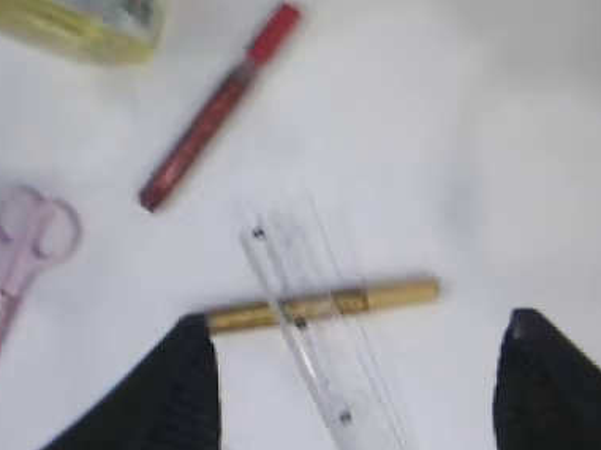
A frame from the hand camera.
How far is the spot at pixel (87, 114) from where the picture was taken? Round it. 43 centimeters
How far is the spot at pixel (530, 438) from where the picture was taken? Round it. 10 centimeters
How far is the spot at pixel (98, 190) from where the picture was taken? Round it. 43 centimeters
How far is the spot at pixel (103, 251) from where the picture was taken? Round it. 42 centimeters
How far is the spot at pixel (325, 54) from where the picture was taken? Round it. 39 centimeters
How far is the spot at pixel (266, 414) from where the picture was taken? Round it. 39 centimeters
